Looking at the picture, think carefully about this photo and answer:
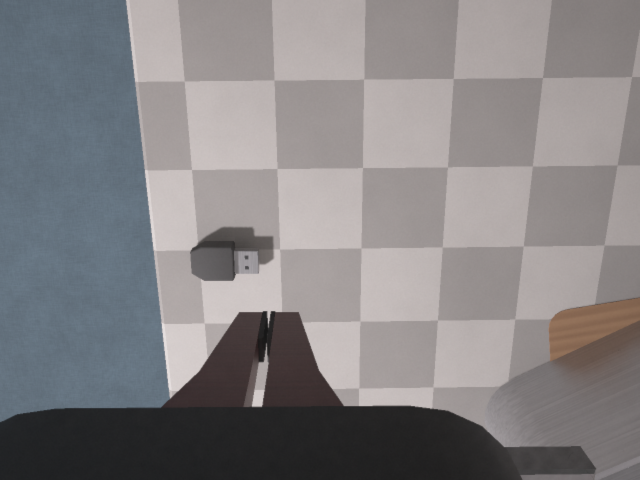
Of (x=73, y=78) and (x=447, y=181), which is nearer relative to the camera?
(x=447, y=181)

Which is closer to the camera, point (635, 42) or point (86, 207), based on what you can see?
point (635, 42)

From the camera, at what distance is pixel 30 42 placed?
0.922 m

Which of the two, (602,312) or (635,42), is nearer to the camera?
(635,42)

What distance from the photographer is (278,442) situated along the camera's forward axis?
0.069m

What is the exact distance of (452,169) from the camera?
270 mm

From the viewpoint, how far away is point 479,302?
293 millimetres

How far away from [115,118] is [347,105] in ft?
2.632

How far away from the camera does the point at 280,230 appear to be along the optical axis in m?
0.279

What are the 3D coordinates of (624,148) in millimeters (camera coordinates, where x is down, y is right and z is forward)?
(-43, 144, 268)

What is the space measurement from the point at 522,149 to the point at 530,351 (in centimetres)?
10.9

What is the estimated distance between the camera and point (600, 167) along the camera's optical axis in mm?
271

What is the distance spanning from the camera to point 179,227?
27.8cm

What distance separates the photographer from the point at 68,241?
103.2 centimetres

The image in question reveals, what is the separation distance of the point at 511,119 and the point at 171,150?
159 mm

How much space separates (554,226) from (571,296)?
0.040 metres

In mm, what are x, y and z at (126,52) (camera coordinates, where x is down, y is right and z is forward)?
(-307, -317, 928)
